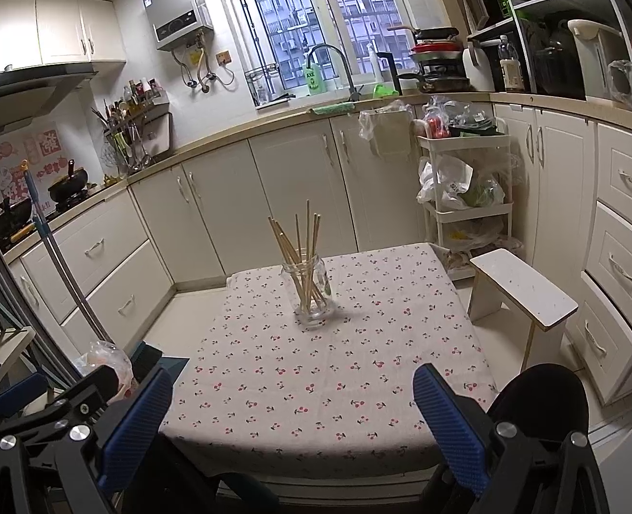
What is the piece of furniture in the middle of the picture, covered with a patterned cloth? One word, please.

Table

Guess how far the white stool at x=523, y=292 is from the lens. In m, please.

0.694 m

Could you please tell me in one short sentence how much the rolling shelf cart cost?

I'm sorry, but the photo can't show how much the cart cost.

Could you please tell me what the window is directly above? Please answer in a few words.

The sink area

Depth of the cloth at x=325, y=389 from the viewer? In m, please.

0.403 m

Kindly provide the distance between the point at x=309, y=294 and the white stool at x=523, y=292. In m, please.

0.628 m

What is the distance between the camera and the point at x=309, y=294? In m, please.

0.538 m

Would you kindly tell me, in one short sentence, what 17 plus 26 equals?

17 plus 26 equals 43.

